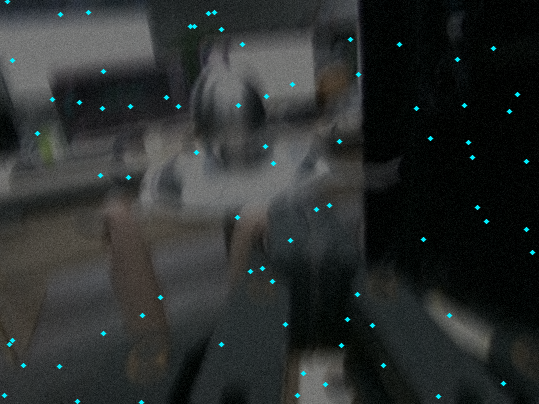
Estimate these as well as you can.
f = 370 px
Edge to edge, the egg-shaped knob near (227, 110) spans 2.9 centimeters.
